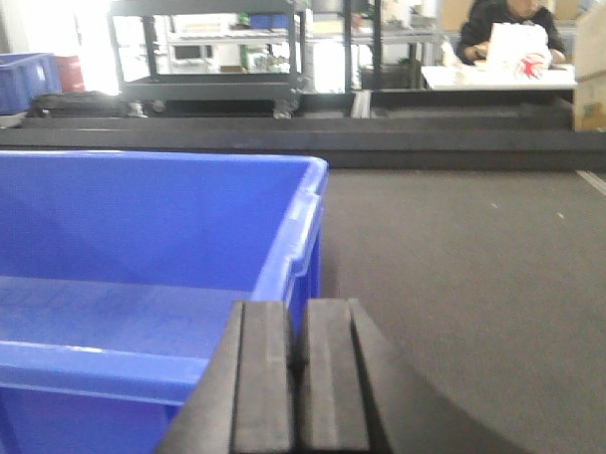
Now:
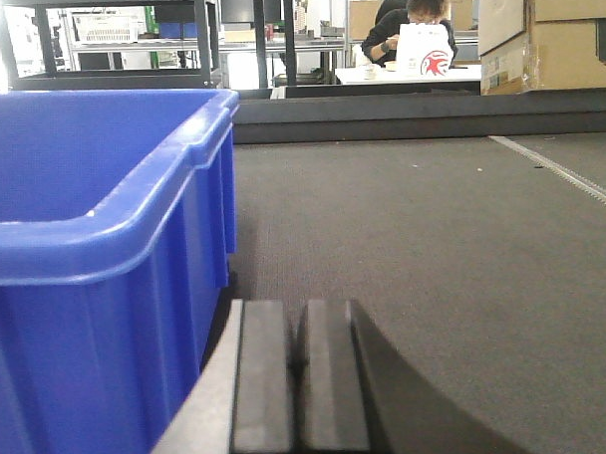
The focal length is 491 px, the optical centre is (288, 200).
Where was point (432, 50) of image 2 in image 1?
[527, 52]
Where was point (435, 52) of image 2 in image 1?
[530, 54]
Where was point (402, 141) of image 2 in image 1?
[483, 173]
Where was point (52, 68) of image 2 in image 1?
[154, 69]
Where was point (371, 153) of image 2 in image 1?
[450, 186]
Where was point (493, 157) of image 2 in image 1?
[577, 200]
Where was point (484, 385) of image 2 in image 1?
out of view
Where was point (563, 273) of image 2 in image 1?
out of view
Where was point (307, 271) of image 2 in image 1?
[381, 322]
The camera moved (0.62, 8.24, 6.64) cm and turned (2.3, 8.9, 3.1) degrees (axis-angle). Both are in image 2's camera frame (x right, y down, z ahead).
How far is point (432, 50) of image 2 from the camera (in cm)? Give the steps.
Same point in image 1: (527, 52)
Lens distortion: small
With the camera's turn undone = (527, 52) rotated by (-2.3, -8.9, -3.1) degrees = (430, 71)
Disparity in y = 71 - 50 = 21 px
Pixels from centre = 71 - 200 = -129 px
Depth = (focal length × move down - pixels from centre × move ahead) / disparity = (491 × 8.24 - (-129) × 6.64) / 21 = (4045.84 - (-856.56)) / 21 = 4902.4 / 21 = 233.4 cm
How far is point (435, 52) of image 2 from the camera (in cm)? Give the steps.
Same point in image 1: (530, 54)
Lens distortion: small
With the camera's turn undone = (530, 54) rotated by (-2.3, -8.9, -3.1) degrees = (432, 73)
Disparity in y = 73 - 52 = 21 px
Pixels from centre = 73 - 200 = -127 px
Depth = (focal length × move down - pixels from centre × move ahead) / disparity = (491 × 8.24 - (-127) × 6.64) / 21 = (4045.84 - (-843.28)) / 21 = 4889.12 / 21 = 232.8 cm
